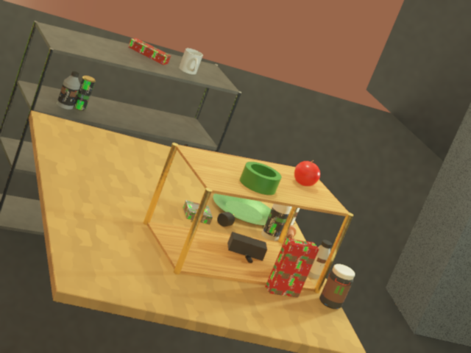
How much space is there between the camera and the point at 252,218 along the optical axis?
3839mm

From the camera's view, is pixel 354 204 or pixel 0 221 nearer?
pixel 0 221

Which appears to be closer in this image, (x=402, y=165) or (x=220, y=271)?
(x=220, y=271)

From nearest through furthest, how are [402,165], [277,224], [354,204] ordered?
[277,224]
[354,204]
[402,165]

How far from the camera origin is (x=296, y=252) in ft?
11.004

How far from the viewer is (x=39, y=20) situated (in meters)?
7.637

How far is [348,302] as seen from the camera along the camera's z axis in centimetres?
542.5

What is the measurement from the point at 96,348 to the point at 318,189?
1.210 metres

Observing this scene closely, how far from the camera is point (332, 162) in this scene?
23.495ft

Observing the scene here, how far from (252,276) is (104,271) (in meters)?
0.475

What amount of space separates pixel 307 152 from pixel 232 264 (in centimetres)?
374.6

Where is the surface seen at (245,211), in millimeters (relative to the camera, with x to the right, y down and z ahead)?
(32, 111, 3867)

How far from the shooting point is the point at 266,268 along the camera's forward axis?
351.3cm

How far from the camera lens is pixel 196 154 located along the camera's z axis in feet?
11.223

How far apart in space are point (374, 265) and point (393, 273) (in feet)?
0.830

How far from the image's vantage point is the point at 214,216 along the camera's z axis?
374.9 centimetres

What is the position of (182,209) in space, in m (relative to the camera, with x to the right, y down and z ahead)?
(-0.161, 0.102, 3.707)
